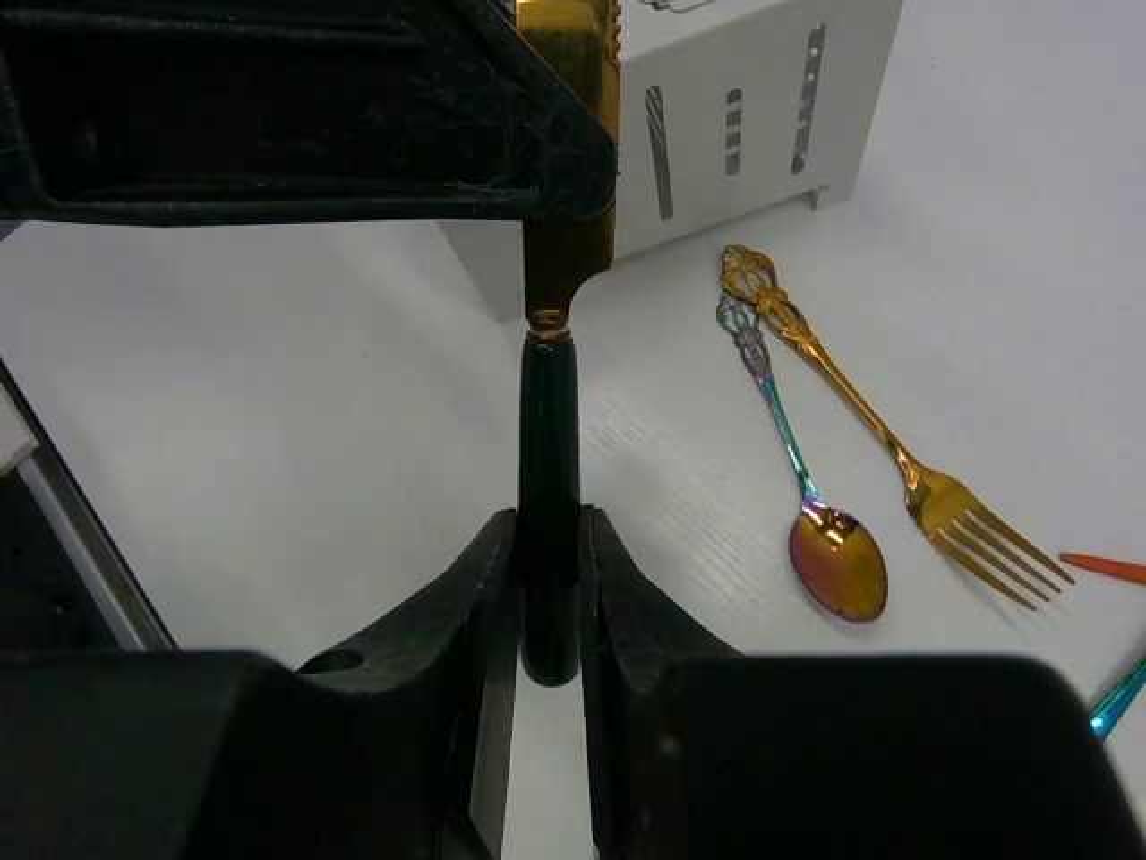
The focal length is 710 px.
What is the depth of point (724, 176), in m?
0.306
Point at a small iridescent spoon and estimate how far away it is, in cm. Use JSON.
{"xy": [837, 559], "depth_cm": 27.8}
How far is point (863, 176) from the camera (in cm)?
35.0
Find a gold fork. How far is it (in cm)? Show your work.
Pixel: (944, 509)
Edges: (723, 266), (1035, 595)
Apparent span = √((1035 - 723)² + (595 - 266)²) = 453 px
Real span ≈ 19.3 cm
Distance from the camera = focal length · real span / apparent span = 710 · 19.3 / 453 = 30.2 cm
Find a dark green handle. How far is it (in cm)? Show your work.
Pixel: (547, 457)
Edges: (520, 509), (579, 509)
Apparent span = 579 - 520 = 59 px
Real span ≈ 1.1 cm
Distance from the camera = focal length · real span / apparent span = 710 · 1.1 / 59 = 13.2 cm
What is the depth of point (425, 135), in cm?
10.3
